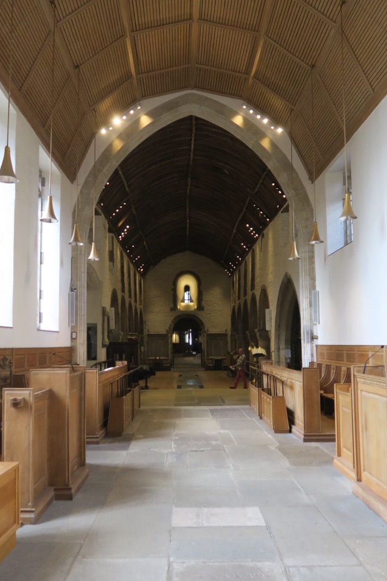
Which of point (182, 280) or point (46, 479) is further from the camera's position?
point (182, 280)

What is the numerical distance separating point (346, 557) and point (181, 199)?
17.9 meters

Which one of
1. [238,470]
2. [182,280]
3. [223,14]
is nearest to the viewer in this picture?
[238,470]

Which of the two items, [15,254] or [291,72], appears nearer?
[15,254]

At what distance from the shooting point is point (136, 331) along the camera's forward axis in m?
23.9

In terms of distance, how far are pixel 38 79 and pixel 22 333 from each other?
3947 mm

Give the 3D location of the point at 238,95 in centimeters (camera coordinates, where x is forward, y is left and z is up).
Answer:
(1085, -102, 442)

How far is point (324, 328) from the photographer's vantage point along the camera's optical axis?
33.3 ft

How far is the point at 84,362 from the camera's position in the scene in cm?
1027

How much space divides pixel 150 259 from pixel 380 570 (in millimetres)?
24079

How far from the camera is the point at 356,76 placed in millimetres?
7555

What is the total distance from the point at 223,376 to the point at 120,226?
713cm

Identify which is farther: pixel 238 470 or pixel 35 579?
pixel 238 470

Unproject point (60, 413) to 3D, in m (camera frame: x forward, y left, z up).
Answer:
(3.97, 1.13, -1.05)

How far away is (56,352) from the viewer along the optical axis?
891 cm

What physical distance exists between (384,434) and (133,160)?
1167cm

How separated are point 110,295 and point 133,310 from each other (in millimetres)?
6683

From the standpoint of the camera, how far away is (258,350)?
12461mm

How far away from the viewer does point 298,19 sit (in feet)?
25.4

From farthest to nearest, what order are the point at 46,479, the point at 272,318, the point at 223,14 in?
1. the point at 272,318
2. the point at 223,14
3. the point at 46,479

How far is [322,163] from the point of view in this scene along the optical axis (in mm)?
10035

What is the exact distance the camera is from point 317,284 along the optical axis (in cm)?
1057

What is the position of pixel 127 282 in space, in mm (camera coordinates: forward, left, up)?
(20669, 2890, 347)
